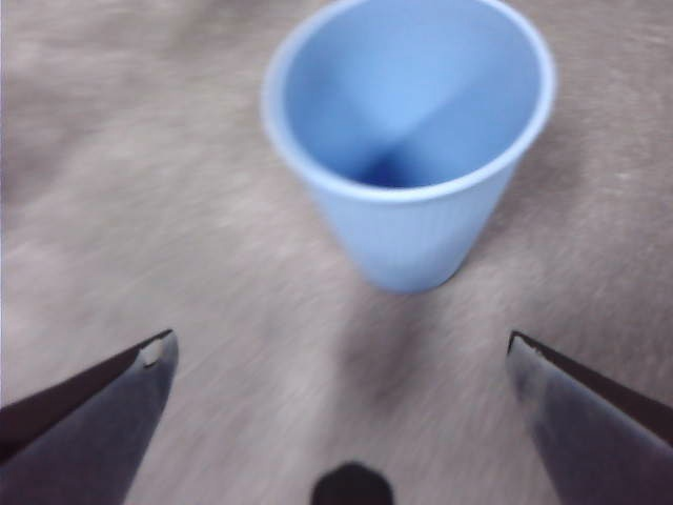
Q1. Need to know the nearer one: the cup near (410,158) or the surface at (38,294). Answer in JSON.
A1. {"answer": "cup near (410,158)"}

